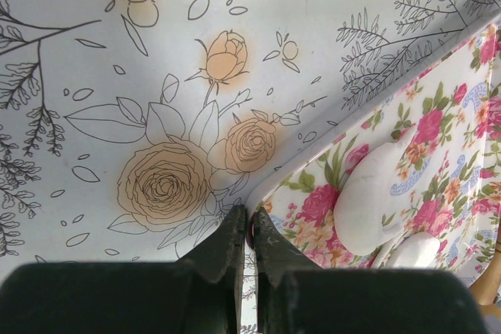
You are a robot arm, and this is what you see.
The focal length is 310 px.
the floral tray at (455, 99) distance from viewpoint (inches) = 7.7
